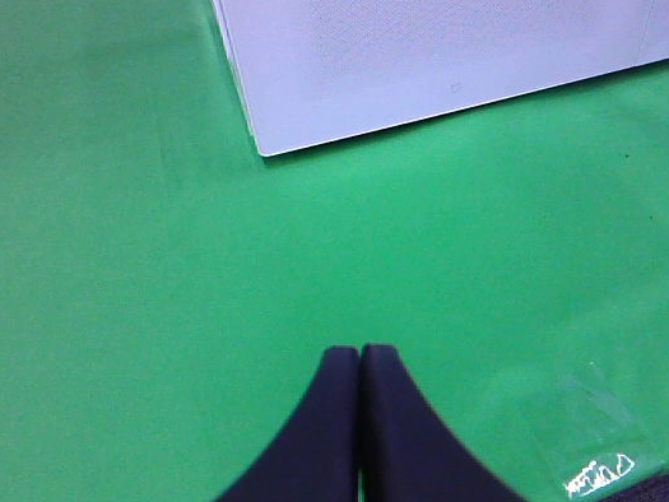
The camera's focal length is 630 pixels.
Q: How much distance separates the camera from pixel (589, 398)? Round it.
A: The distance from the camera to pixel (589, 398) comes out to 40 cm.
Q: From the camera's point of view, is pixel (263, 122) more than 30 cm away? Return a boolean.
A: True
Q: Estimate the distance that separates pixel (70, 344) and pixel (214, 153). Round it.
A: The straight-line distance between pixel (70, 344) and pixel (214, 153) is 21 cm.
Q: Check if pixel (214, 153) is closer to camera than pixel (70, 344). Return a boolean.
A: False
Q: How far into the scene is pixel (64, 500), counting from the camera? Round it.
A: The distance between the lens and pixel (64, 500) is 39 cm.
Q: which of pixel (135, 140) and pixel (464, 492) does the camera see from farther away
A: Of the two, pixel (135, 140) and pixel (464, 492), the farther is pixel (135, 140).
